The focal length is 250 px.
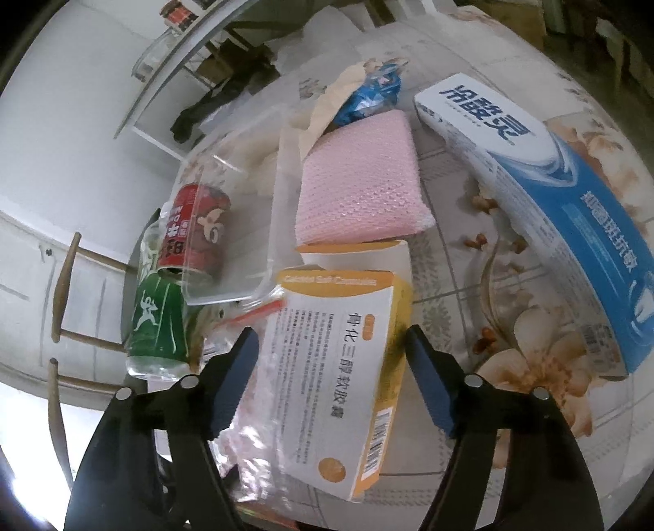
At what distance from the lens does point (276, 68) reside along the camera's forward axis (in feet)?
2.540

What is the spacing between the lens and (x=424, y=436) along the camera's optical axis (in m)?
0.101

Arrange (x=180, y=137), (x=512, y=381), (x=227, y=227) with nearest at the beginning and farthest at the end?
(x=512, y=381) → (x=227, y=227) → (x=180, y=137)

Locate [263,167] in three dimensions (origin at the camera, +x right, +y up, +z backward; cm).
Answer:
(-7.8, 11.2, -25.7)

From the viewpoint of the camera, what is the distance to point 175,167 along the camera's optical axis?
54.24 inches

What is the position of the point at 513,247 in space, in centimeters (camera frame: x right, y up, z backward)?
(9.6, 1.1, -10.9)

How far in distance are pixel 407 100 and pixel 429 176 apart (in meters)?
0.096

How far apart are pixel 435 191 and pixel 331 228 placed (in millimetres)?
70

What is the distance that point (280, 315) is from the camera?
131mm

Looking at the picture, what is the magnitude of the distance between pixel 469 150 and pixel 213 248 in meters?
0.226

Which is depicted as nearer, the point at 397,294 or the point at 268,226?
the point at 397,294

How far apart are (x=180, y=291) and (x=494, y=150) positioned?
0.289m

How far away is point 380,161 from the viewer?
13.7 centimetres

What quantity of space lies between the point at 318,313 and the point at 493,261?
9.5 cm

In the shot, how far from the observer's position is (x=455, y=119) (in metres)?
0.114

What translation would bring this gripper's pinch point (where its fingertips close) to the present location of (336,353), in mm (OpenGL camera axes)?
(0, -2, 21)

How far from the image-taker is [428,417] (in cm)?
10.4

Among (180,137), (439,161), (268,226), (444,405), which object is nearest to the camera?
(444,405)

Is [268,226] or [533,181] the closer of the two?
[533,181]

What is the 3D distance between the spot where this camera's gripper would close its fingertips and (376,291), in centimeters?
3.8

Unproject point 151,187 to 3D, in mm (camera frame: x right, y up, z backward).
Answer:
(-1149, 512, -1222)

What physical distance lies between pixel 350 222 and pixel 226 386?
0.330 ft

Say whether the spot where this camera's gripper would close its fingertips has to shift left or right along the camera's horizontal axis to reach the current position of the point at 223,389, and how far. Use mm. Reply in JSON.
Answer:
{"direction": "left", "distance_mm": 39}

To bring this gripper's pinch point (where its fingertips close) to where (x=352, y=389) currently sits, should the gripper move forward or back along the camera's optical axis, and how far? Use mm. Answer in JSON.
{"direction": "back", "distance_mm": 30}

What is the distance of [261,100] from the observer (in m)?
0.361

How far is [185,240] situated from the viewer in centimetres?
19.3

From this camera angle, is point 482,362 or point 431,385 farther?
point 482,362
